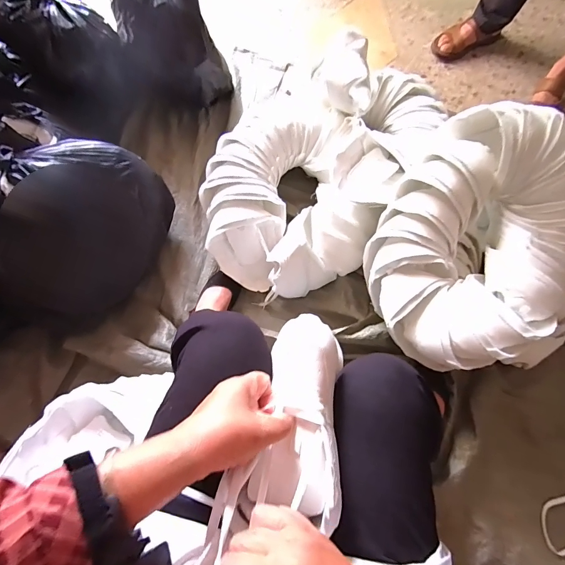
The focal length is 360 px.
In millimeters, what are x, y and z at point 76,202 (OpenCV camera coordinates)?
(-468, -181, 806)

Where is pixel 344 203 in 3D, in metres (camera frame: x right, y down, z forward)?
(0.150, -0.189, 0.864)

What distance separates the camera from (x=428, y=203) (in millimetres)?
754

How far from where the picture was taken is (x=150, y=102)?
43.57 inches

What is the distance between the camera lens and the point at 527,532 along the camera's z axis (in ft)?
2.46

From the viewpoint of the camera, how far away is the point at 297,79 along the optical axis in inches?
48.05

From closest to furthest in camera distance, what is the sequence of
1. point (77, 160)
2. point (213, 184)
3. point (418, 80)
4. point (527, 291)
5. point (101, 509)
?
point (101, 509) → point (527, 291) → point (77, 160) → point (213, 184) → point (418, 80)

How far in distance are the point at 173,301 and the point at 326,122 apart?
61.2 cm

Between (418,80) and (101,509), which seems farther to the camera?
(418,80)

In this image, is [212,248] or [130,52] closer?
[212,248]

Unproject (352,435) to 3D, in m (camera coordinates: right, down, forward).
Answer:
(0.075, 0.163, 0.381)

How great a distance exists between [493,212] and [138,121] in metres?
1.04

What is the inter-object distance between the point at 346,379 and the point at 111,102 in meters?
1.07

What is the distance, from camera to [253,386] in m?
0.36

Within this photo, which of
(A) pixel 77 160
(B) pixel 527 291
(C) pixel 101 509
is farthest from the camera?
(A) pixel 77 160

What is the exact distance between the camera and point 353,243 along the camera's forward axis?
0.88m

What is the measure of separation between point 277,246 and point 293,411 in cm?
55.2

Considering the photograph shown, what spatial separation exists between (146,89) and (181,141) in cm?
17.9

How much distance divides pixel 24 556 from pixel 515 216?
0.88 m

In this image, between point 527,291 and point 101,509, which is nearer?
point 101,509

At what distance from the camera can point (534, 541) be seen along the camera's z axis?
0.74 metres

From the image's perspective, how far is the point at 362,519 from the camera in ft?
1.14

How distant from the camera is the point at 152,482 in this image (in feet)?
0.88
